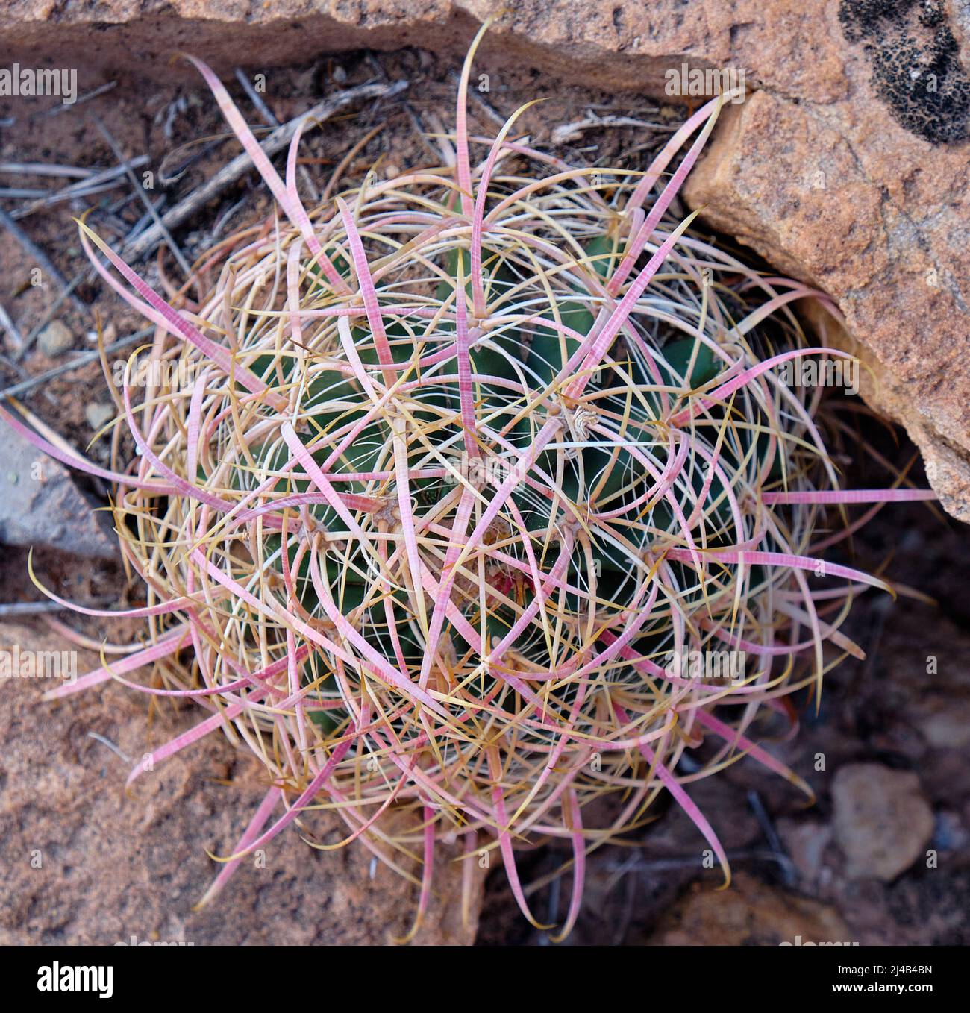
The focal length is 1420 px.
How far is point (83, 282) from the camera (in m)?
0.43
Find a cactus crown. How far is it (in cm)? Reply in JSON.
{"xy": [480, 501], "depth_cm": 33.2}
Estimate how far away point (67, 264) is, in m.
0.43
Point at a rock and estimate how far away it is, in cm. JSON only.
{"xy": [748, 918], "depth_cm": 44.7}
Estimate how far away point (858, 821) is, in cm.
46.6
